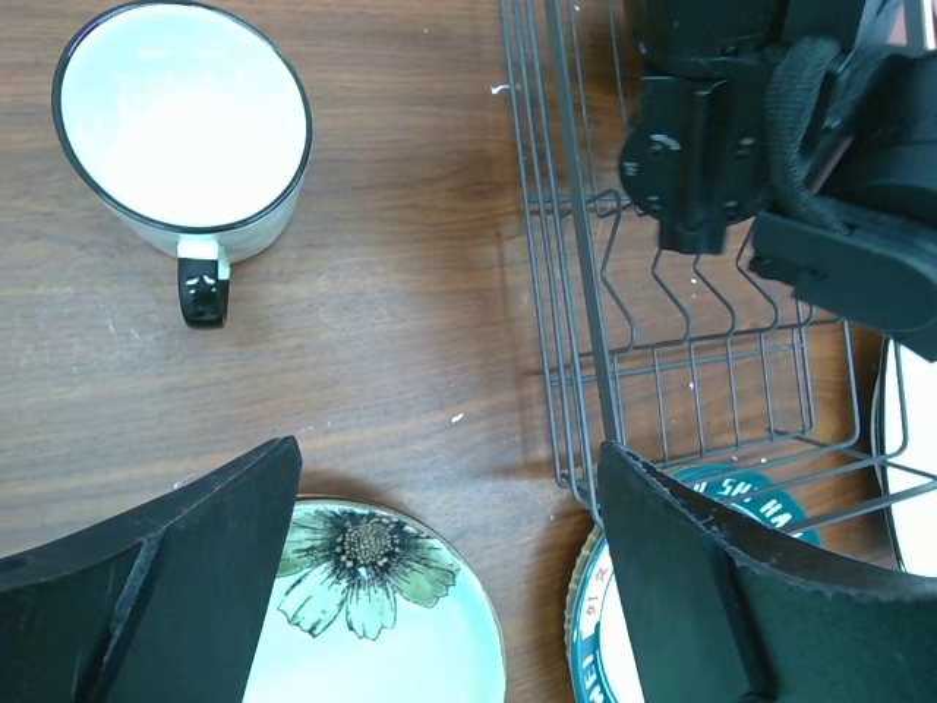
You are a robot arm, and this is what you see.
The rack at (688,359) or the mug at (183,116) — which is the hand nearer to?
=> The mug
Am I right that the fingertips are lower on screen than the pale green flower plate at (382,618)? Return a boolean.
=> False
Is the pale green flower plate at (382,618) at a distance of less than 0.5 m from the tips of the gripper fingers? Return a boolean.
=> True
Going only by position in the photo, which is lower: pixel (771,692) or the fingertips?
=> Pixel (771,692)
